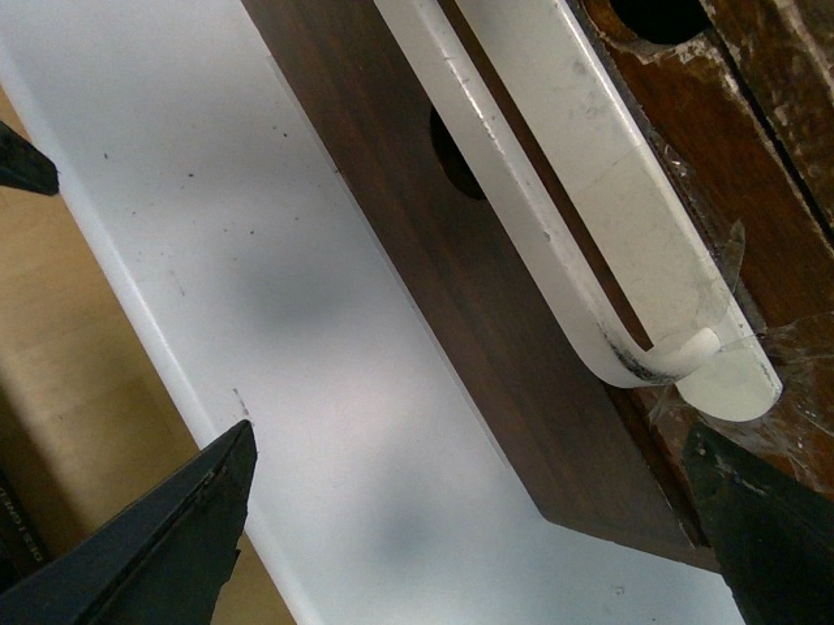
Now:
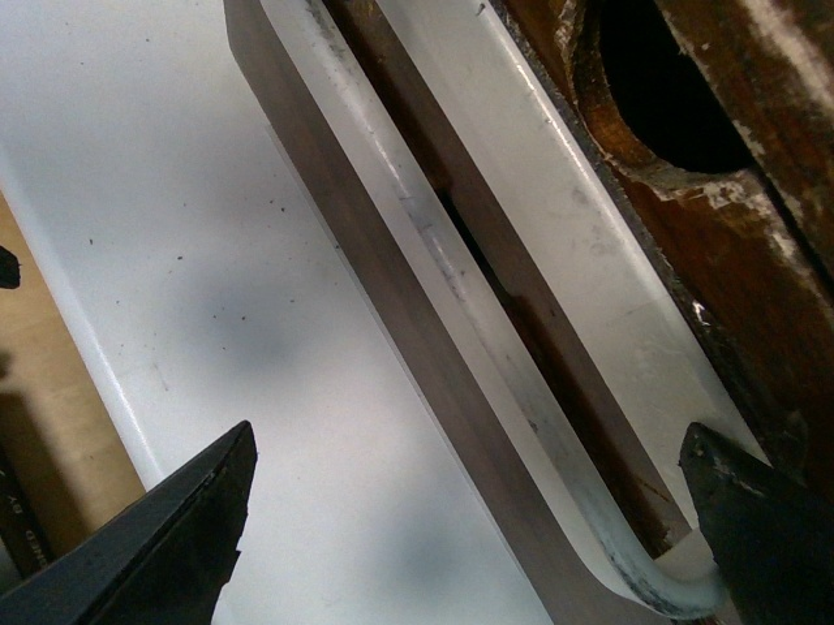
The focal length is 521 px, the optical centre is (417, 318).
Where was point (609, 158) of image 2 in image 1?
[603, 35]
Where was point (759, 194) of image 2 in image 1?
[715, 47]
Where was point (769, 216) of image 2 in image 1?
[722, 63]
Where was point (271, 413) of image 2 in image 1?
[280, 318]
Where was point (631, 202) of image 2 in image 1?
[619, 70]
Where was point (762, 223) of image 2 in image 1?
[717, 68]
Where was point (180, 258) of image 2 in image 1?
[191, 175]
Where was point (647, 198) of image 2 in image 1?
[632, 64]
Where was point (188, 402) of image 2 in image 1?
[203, 306]
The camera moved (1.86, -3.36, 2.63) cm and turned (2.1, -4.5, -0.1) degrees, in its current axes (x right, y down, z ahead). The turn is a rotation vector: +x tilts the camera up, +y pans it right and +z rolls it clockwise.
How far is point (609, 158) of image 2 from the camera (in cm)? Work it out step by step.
Same point in image 1: (603, 35)
Lens distortion: small
Corrected for the turn = (603, 35) rotated by (-2.1, 4.5, 0.1) degrees = (647, 51)
Shift in y = 51 - 158 = -107 px
Pixels from centre = 51 - 318 = -267 px
Depth = (focal length * move down - pixels from centre * move ahead) / shift = (521 * (-3.36) - (-267) * 2.63) / (-107) = (-1750.56 - (-702.21)) / (-107) = -1048.35 / (-107) = 9.8 cm
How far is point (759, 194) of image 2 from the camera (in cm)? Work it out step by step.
Same point in image 1: (715, 47)
Lens distortion: small
Corrected for the turn = (715, 47) rotated by (-2.1, 4.5, 0.1) degrees = (766, 59)
Shift in y = 59 - 194 = -135 px
Pixels from centre = 59 - 318 = -259 px
Depth = (focal length * move down - pixels from centre * move ahead) / shift = (521 * (-3.36) - (-259) * 2.63) / (-135) = (-1750.56 - (-681.17)) / (-135) = -1069.39 / (-135) = 7.9 cm
